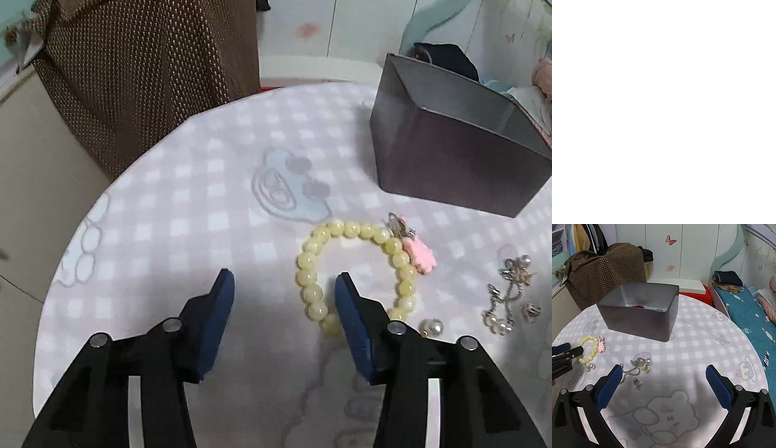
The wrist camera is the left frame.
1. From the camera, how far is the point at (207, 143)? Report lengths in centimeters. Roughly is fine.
I'd estimate 19 cm.
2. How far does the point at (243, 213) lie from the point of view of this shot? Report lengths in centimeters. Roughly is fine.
It's 15 cm away.
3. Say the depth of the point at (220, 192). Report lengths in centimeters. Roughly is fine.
It's roughly 16 cm from the lens.
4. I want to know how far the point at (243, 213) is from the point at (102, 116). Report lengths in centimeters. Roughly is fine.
About 65 cm apart.
